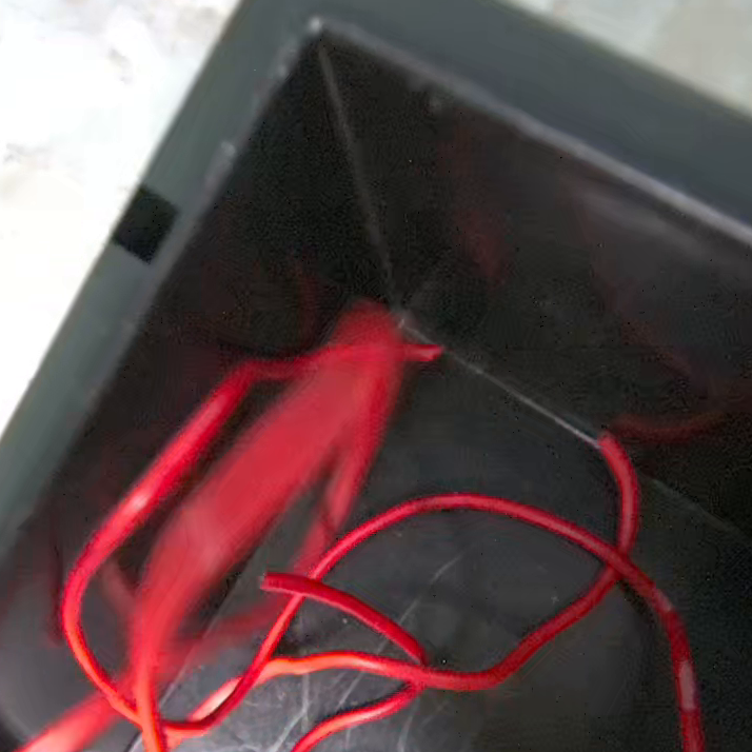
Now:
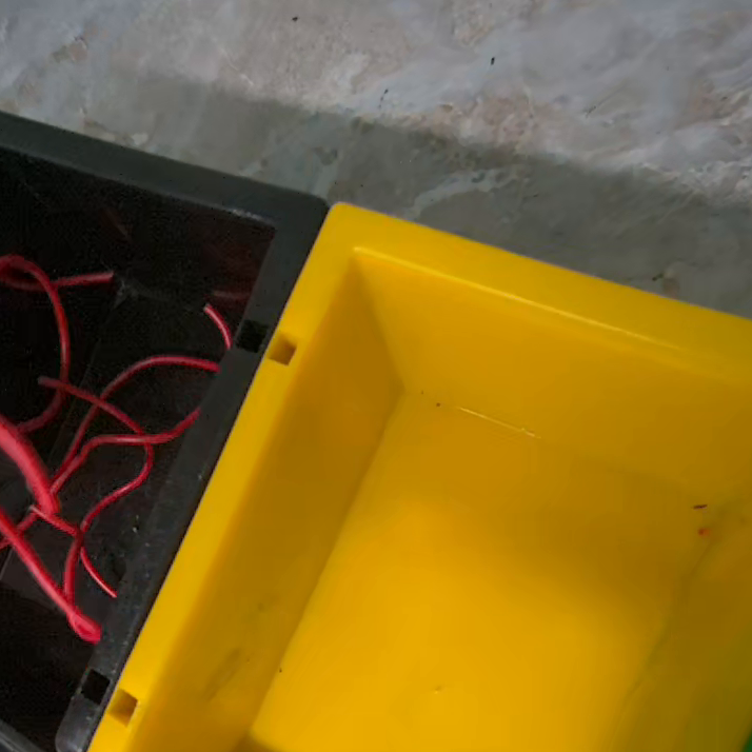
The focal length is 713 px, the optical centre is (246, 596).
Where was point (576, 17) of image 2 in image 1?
out of view
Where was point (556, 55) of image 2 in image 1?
out of view
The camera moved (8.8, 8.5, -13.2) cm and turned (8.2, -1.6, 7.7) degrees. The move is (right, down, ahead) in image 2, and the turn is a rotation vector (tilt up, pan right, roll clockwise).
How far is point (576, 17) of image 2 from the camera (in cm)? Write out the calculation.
Match in image 1: out of view, so can't triangulate
Estimated depth ≈ 23.0 cm
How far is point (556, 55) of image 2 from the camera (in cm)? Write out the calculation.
Match in image 1: out of view, so can't triangulate
Estimated depth ≈ 23.1 cm
